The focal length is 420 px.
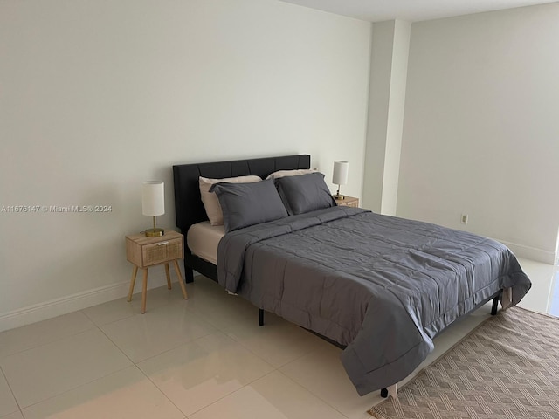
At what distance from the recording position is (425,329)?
2.42m

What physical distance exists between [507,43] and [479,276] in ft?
9.81

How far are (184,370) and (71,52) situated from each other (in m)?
2.33

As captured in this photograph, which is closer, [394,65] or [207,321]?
[207,321]

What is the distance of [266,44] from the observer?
4.18m

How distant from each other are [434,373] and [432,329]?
0.34 metres

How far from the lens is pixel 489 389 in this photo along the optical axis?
8.07 ft

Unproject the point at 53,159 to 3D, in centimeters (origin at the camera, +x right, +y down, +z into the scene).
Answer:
(-163, -36, 305)

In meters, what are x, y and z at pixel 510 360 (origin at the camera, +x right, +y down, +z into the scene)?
(1.51, 0.98, 2.76)

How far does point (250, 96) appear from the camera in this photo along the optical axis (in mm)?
4168

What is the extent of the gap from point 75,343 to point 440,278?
2.44m

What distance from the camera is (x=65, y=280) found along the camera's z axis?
325 cm

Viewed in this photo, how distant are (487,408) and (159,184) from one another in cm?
264

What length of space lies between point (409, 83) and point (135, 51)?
3.52 meters

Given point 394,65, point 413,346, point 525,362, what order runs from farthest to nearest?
point 394,65
point 525,362
point 413,346

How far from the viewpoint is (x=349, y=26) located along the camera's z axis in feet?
16.3

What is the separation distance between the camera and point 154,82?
137 inches

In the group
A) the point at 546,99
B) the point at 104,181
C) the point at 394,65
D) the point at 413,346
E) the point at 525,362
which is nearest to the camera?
the point at 413,346

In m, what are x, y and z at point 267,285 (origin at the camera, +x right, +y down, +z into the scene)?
(-0.08, 0.53, 2.91)

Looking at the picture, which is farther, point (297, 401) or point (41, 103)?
point (41, 103)

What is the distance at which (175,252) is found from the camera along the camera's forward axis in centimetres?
340

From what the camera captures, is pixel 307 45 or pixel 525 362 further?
pixel 307 45

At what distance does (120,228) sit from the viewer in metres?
3.50
